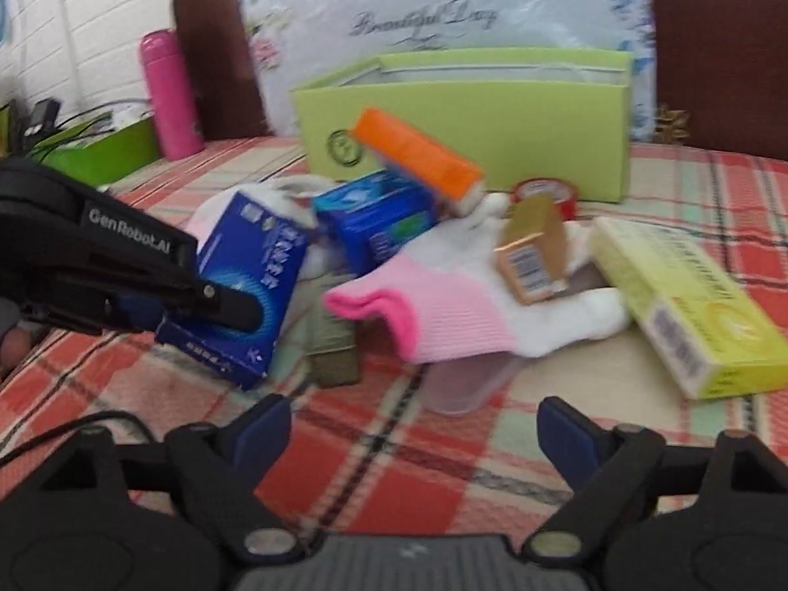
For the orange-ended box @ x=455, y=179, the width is 21 mm.
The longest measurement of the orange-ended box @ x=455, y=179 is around 72 mm.
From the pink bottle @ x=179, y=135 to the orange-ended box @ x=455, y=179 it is 562 mm.
